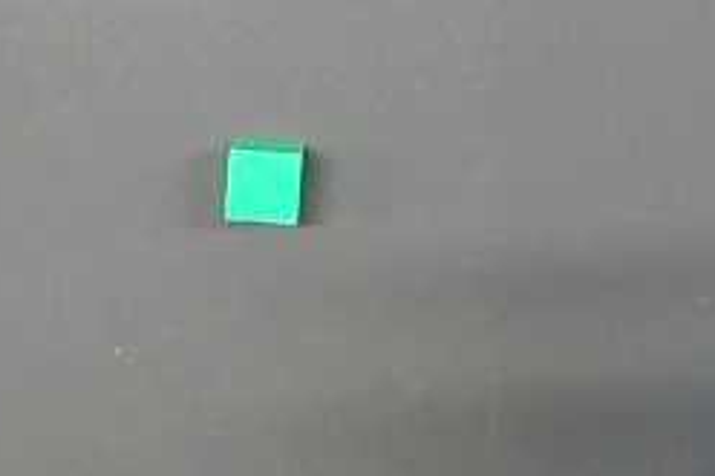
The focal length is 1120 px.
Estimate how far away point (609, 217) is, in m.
0.57
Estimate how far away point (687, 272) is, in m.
0.58
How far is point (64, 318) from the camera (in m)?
0.59
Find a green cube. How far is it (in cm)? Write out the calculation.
Location: (260, 165)
Endpoints: (265, 142), (265, 223)
Span in the image = 223 − 142 = 81 px
True span ≈ 3.9 cm
Distance from the camera = focal length × true span / span in the image = 1120 × 3.9 / 81 = 53.9 cm
